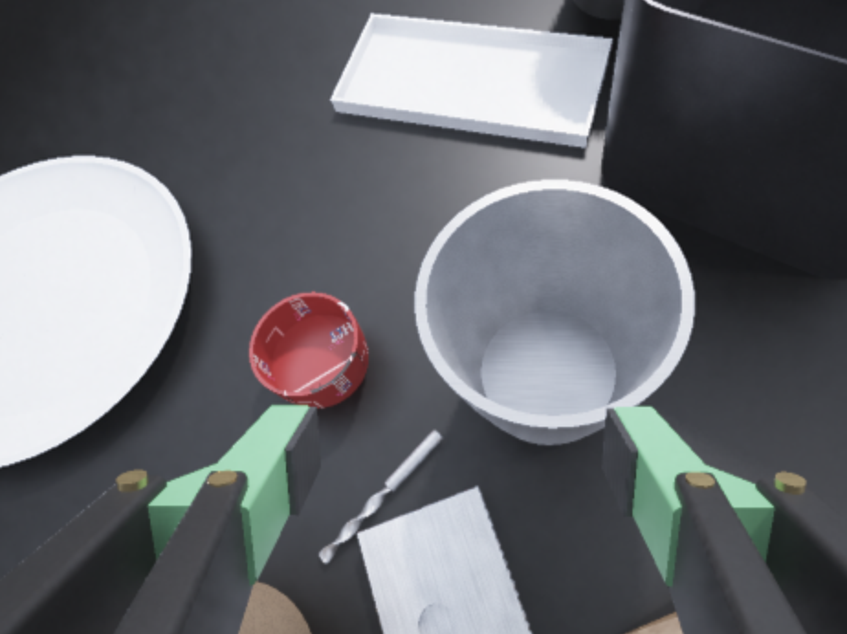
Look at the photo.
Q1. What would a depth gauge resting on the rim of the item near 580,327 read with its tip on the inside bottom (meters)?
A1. 0.079 meters

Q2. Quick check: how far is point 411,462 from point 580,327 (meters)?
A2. 0.099 meters

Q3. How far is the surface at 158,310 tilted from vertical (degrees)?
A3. 68°

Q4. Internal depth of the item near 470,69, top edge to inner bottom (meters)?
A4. 0.008 meters

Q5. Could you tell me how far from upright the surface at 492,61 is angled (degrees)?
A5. 90°

